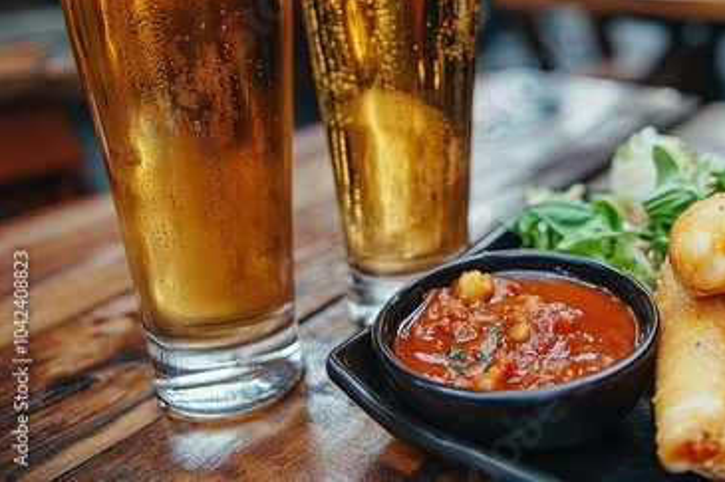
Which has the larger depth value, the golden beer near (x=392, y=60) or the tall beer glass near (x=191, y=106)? the golden beer
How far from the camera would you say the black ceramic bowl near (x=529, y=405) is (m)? 0.375m
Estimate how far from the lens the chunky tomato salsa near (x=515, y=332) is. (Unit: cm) 42.1cm
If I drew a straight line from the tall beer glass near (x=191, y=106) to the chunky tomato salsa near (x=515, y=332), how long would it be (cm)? 13.9cm
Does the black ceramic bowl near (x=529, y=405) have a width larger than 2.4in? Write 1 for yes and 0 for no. 1
